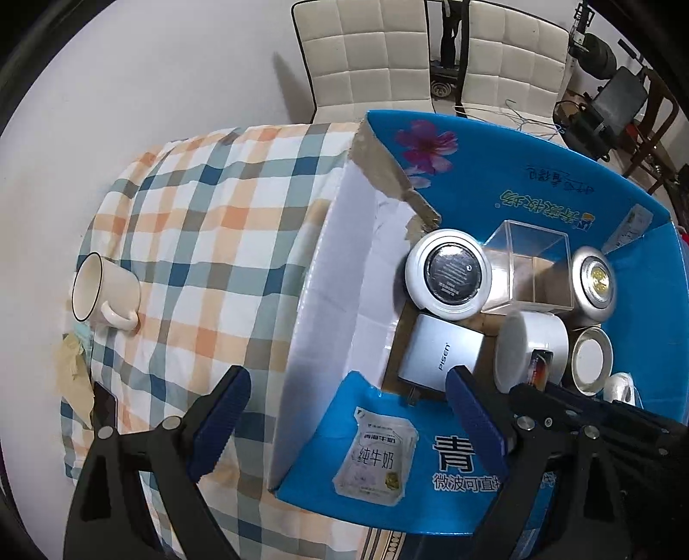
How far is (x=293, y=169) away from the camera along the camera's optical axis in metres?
0.28

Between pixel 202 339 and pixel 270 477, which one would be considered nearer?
pixel 270 477

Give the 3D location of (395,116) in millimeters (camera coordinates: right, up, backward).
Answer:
(33, 121, -149)

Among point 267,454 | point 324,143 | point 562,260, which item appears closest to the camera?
point 562,260

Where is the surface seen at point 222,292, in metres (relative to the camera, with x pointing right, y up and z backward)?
(-0.128, 0.000, -0.249)

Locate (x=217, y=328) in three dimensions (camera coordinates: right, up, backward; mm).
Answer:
(-131, -35, -240)

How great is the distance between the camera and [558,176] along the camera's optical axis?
14.1 centimetres

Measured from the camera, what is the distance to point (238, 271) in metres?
0.25

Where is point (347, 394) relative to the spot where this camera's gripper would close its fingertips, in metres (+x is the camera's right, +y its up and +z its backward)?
(0.000, -0.038, -0.049)

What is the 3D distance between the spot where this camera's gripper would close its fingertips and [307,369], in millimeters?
22

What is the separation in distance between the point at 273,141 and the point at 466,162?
0.825 feet

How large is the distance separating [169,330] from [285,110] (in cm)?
94.3

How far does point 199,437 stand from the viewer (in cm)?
6.5

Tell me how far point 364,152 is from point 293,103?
3.267 ft

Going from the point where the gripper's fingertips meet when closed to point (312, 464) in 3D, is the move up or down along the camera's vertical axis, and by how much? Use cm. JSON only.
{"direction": "down", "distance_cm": 6.0}

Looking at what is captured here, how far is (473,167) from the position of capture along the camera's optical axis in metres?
0.17

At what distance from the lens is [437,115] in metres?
0.14

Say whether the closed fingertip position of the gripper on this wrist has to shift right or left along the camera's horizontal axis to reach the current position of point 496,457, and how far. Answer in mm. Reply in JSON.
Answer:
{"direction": "right", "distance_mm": 46}

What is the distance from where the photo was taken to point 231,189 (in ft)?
0.93

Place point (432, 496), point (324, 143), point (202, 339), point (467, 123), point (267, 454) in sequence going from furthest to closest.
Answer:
point (324, 143)
point (202, 339)
point (267, 454)
point (467, 123)
point (432, 496)

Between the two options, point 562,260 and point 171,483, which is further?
point 562,260

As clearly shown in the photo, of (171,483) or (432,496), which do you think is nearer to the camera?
(171,483)

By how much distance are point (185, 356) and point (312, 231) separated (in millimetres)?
189

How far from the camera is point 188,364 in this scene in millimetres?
235

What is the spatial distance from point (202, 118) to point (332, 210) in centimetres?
61.4

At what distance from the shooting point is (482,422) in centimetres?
7.3

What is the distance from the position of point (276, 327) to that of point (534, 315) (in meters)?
0.21
